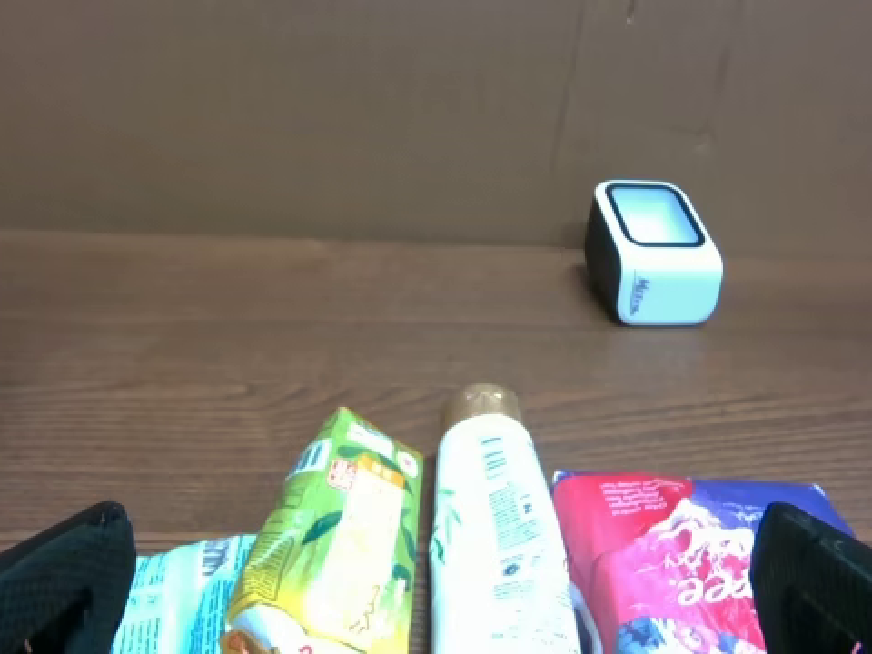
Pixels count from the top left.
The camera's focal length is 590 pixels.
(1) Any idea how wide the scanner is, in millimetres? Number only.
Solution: 115
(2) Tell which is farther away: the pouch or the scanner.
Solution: scanner
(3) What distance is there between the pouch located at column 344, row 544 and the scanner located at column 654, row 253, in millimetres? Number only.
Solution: 355
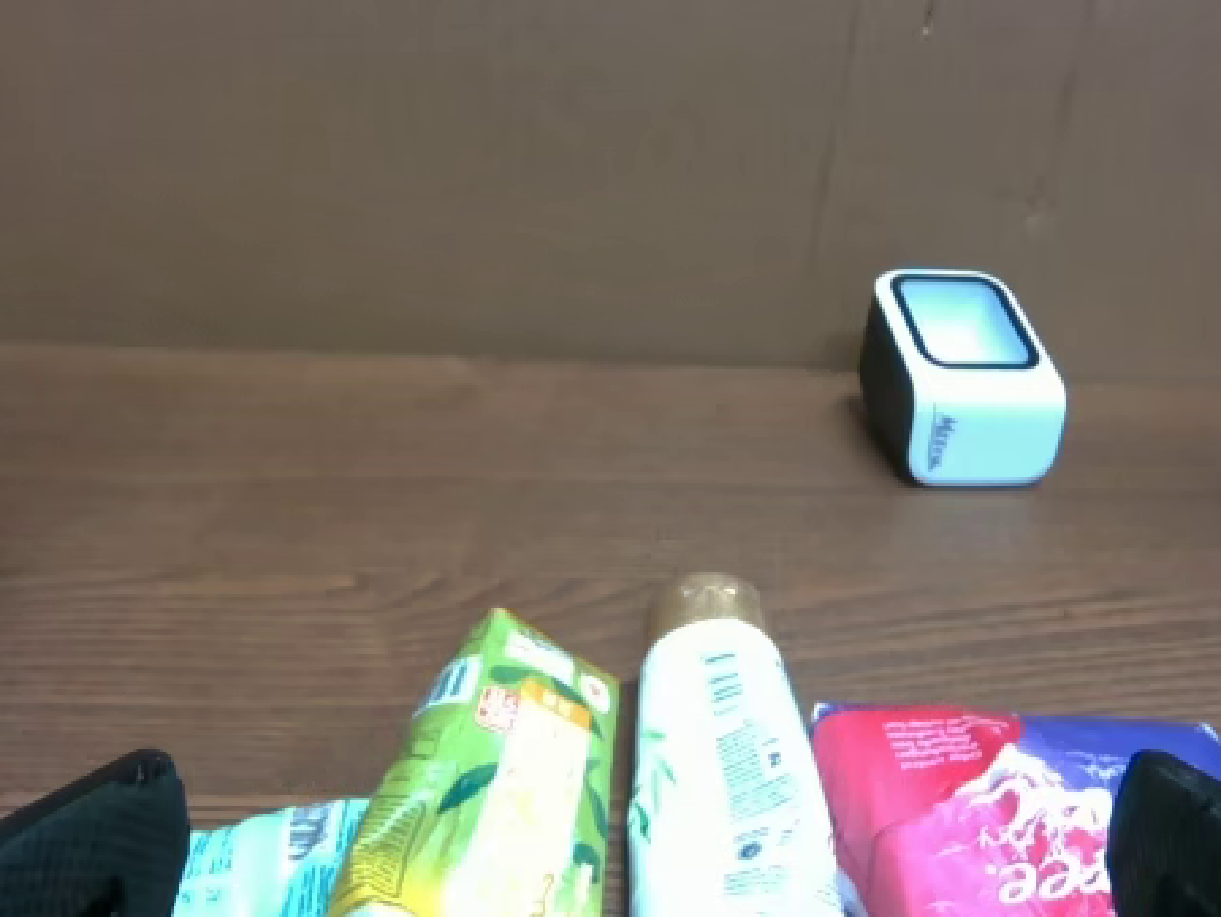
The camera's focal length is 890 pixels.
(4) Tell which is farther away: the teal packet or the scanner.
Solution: scanner
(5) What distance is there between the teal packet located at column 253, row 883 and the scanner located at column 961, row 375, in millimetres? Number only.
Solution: 409
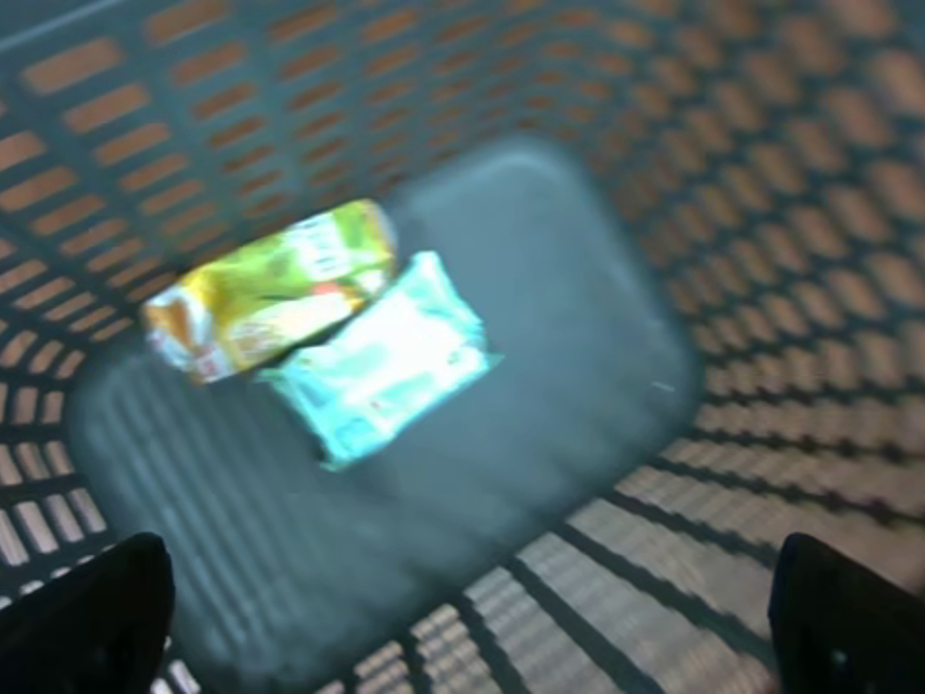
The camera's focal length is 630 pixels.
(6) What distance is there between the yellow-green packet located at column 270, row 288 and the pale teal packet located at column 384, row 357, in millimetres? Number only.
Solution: 73
